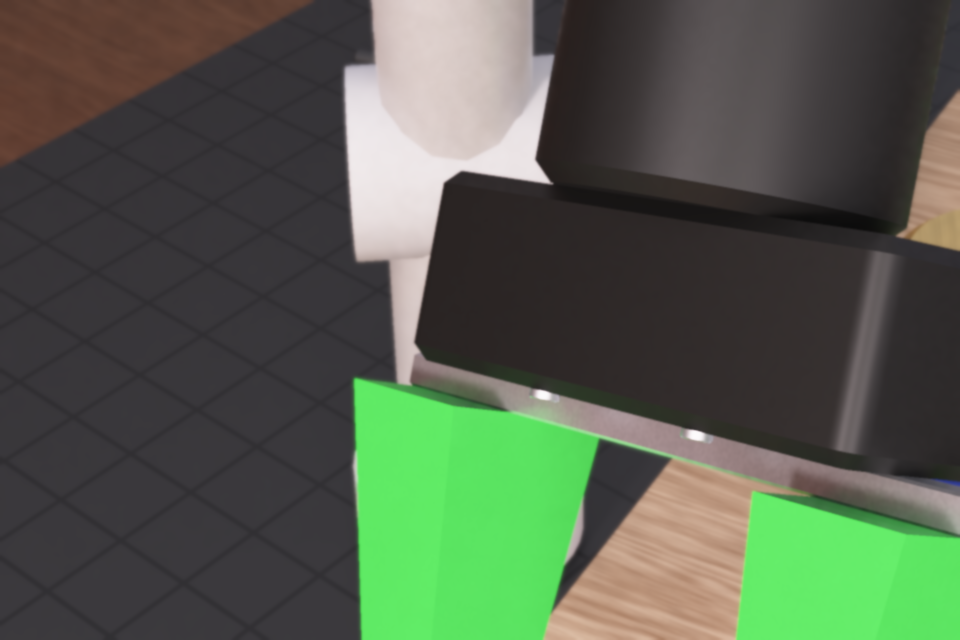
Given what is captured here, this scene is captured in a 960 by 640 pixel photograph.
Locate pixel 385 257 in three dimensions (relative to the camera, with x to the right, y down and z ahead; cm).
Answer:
(-2.7, -1.8, 60.5)

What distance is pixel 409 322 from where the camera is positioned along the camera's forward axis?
626 mm

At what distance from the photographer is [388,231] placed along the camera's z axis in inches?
23.23

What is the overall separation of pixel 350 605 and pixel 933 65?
39.0 cm

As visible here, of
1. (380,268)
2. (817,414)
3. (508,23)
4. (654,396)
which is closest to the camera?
(817,414)

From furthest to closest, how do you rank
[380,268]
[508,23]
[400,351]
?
[380,268] → [400,351] → [508,23]

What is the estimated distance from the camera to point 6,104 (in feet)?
8.030

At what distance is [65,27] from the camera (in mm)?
2589

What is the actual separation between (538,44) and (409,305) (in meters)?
0.354

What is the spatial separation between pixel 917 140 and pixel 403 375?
1.114 feet

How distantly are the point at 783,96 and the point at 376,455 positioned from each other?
0.103m

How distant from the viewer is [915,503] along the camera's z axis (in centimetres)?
29.3

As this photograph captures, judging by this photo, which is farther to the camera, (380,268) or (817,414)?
(380,268)

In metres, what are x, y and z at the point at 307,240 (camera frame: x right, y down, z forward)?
(-0.068, -0.032, 0.833)

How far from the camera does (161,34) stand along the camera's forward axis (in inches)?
101.15

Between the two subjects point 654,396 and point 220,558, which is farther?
point 220,558

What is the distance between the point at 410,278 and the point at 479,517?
0.264 metres

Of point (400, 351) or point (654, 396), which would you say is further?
point (400, 351)

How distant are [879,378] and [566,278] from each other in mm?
62

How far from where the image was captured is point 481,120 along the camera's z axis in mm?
573

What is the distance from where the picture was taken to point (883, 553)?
281 millimetres

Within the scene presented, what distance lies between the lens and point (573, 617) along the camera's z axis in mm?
664

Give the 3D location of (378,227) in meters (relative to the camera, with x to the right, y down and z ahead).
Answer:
(-0.028, -0.026, 0.589)
